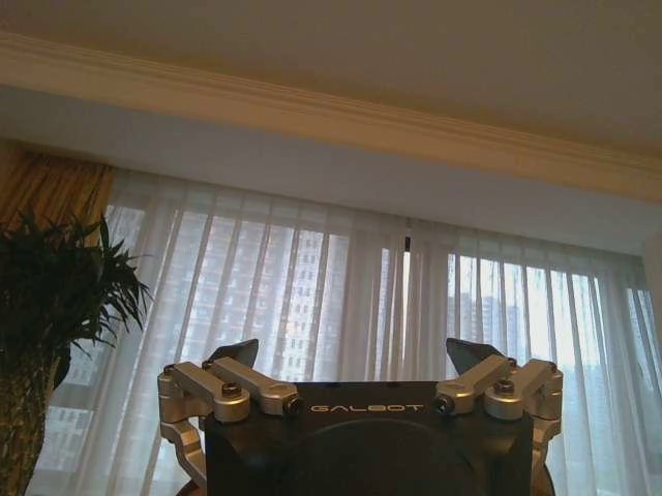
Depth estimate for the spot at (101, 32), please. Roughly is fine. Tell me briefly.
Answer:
Somewhere near 1.7 metres.
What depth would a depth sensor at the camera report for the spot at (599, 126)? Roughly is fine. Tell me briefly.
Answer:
Depth: 1.9 metres.
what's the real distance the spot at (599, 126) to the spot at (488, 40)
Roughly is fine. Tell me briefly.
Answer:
Just about 0.8 metres.
